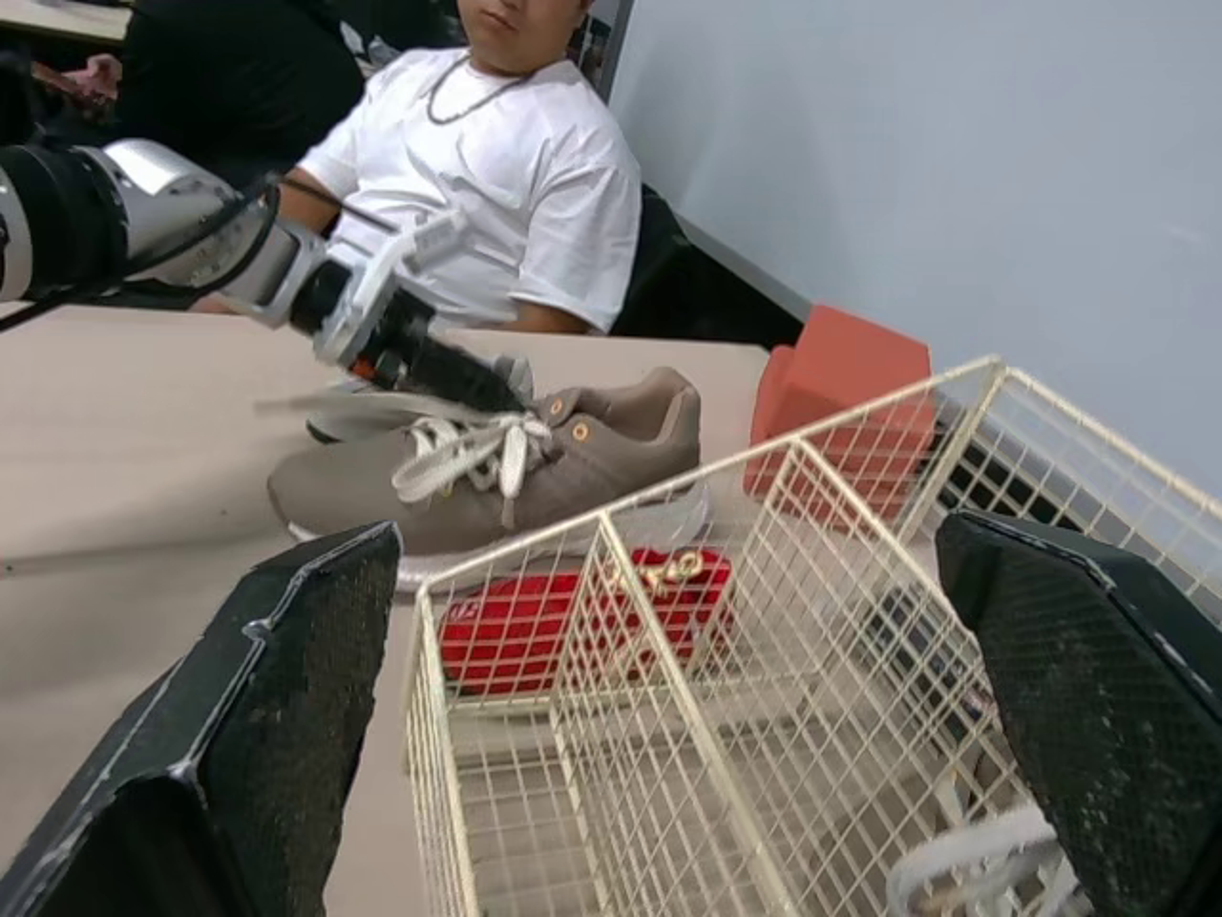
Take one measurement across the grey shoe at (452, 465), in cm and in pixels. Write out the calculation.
Real size ≈ 23.2 cm
Edge pixels: (293, 532), (675, 372)
Size in the image = √((675 − 293)² + (532 − 372)²) = 414 px
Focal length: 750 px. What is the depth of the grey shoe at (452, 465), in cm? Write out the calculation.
Distance = focal length × real size ÷ size in the image = 750 × 23.2 ÷ 414 = 42.0 cm
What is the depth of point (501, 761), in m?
0.323
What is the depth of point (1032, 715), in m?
0.082
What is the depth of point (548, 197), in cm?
90.4
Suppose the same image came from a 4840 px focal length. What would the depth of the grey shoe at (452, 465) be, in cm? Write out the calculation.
Distance = focal length × real size ÷ size in the image = 4840 × 23.2 ÷ 414 = 271.2 cm
